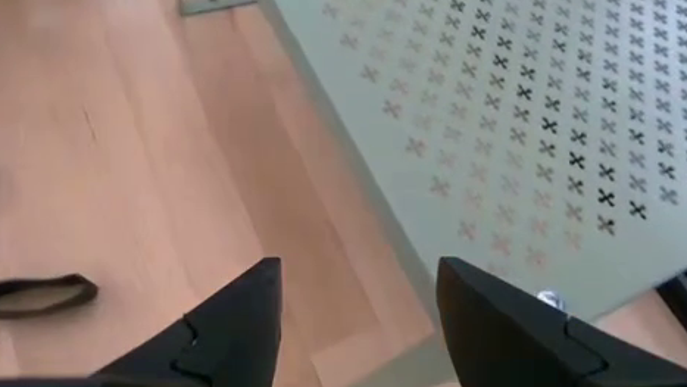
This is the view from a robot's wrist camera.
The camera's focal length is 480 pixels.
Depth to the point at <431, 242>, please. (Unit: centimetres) approx. 14.3 centimetres
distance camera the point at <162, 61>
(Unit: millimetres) approx. 342 millimetres
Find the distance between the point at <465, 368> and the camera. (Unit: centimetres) approx. 9.3 centimetres
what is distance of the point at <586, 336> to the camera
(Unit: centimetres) approx. 7.1 centimetres
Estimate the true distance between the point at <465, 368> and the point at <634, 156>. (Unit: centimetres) approx. 12.9 centimetres
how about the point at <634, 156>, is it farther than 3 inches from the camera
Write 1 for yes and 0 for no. 1
